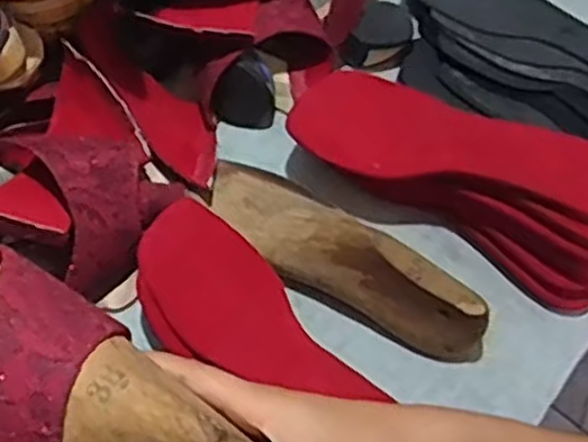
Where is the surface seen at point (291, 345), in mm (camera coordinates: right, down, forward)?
(-5, 82, 548)

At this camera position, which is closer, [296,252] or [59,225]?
[59,225]

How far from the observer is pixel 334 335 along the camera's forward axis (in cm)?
62.5

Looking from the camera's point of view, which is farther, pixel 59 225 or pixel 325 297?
pixel 325 297

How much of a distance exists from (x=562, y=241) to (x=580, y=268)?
26 mm

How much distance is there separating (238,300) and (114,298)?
0.103m

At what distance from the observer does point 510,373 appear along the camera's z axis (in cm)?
62.8

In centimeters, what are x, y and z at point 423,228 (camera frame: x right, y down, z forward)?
(9.8, 0.4, 66.6)

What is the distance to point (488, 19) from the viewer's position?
2.401ft

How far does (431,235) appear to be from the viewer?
2.171 feet

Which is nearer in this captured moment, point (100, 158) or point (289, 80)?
point (100, 158)

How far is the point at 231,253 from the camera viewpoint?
1.880 feet

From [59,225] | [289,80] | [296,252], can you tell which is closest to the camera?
[59,225]

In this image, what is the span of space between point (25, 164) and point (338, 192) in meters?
0.264

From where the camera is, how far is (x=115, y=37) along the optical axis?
0.645 metres

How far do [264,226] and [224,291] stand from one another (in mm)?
71

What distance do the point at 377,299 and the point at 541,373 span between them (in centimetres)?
13.2

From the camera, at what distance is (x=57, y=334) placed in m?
0.339

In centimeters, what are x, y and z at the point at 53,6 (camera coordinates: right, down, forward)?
(-18.2, -16.4, 57.2)

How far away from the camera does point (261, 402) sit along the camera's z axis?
1.228 ft

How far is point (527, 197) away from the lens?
1.957ft

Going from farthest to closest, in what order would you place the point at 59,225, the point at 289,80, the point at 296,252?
the point at 289,80 > the point at 296,252 > the point at 59,225

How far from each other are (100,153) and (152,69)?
14.8 cm
